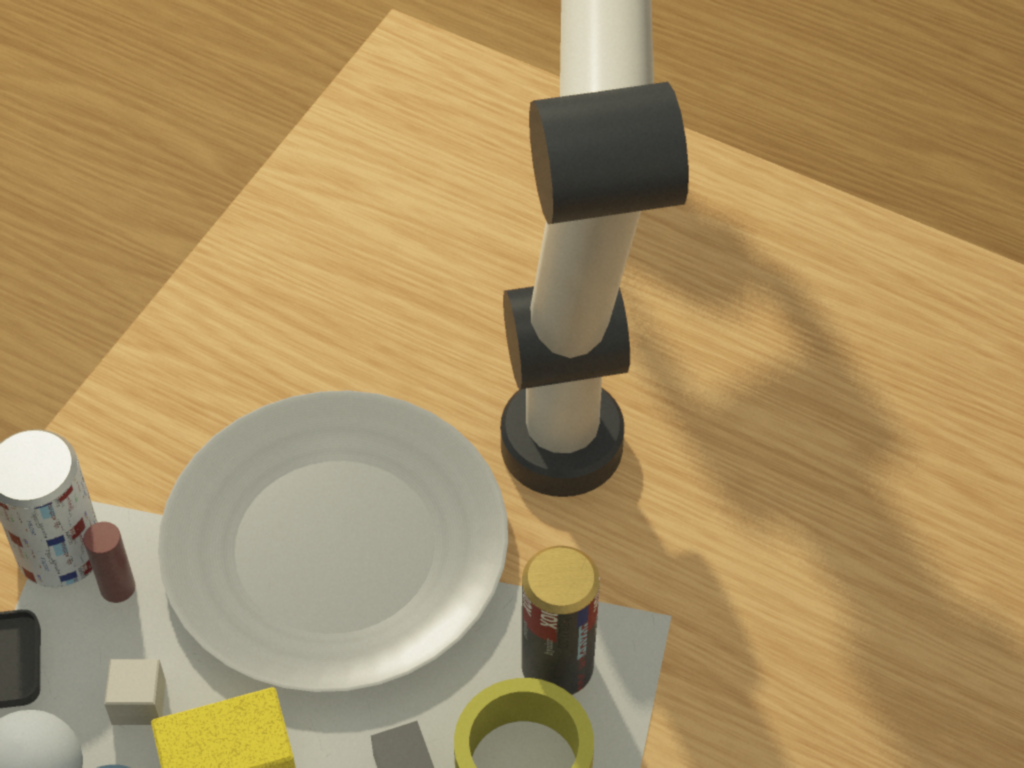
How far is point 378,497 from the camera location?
1585 mm

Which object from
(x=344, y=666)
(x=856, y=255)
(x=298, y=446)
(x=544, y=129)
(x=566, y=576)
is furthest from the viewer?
(x=856, y=255)

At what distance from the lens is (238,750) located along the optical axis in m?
1.431

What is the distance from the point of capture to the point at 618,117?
1.168 meters

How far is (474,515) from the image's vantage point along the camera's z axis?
156.4 cm

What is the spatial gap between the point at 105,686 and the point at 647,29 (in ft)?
2.055

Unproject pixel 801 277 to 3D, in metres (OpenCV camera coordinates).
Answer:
(0.241, -0.089, 1.715)

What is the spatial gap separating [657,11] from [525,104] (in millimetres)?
1035

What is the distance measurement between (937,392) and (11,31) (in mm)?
1605

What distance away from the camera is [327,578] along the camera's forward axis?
5.067 feet

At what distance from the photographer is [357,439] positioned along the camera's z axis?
1.610 meters

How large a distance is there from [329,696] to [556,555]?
215 mm

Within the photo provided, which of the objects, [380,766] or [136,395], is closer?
[380,766]

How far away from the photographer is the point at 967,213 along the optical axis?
102.57 inches

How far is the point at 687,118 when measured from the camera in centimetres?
269.8

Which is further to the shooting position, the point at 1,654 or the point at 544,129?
the point at 1,654

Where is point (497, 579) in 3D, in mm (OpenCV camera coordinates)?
(-11, 145, 1525)

